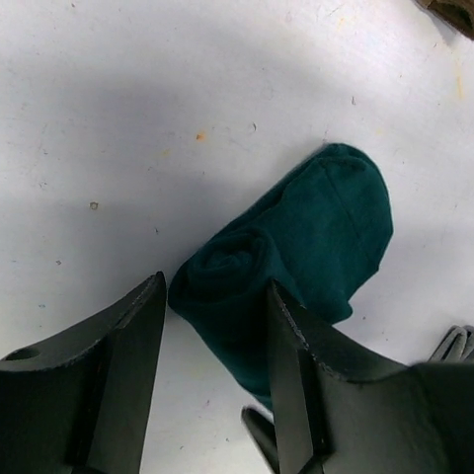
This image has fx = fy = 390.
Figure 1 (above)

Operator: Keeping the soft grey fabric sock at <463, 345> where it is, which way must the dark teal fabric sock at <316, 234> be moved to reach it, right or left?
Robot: Right.
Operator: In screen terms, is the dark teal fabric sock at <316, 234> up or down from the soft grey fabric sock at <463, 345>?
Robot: Up.
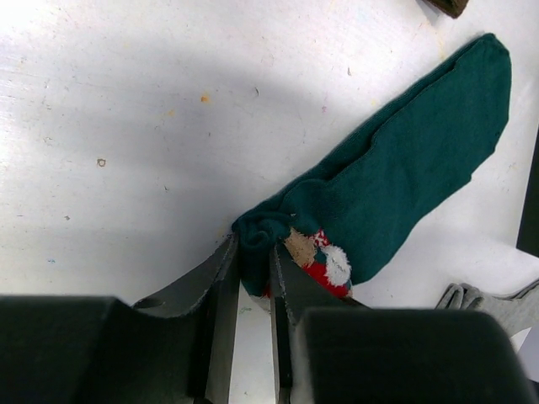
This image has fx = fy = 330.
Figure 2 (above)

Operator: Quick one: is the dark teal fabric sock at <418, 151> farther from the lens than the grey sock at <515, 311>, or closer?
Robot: Closer.
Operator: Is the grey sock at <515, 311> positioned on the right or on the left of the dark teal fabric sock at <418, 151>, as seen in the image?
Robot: Right.
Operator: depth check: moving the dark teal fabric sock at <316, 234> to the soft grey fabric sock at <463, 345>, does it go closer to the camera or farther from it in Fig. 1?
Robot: Farther.
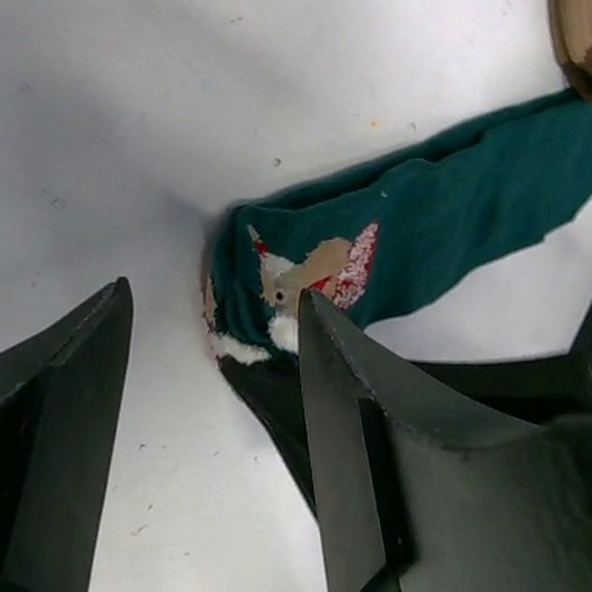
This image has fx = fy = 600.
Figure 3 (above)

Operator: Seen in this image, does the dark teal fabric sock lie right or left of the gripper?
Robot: Right.
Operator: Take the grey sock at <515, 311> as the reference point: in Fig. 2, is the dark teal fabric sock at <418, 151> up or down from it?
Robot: Up.
